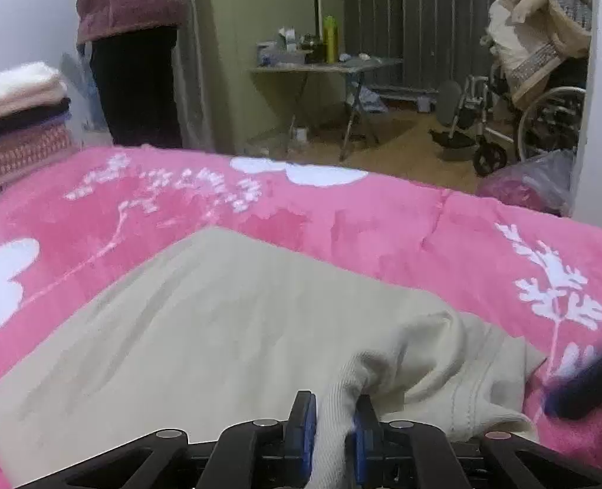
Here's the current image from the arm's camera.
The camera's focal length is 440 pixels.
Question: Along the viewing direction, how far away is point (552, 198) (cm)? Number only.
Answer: 128.8

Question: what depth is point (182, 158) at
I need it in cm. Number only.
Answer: 63.2

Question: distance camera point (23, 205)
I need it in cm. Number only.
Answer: 56.5

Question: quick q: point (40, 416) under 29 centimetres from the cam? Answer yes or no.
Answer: Yes

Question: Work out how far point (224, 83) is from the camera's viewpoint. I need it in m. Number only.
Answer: 1.986

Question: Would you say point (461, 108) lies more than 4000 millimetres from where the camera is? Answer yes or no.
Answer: No

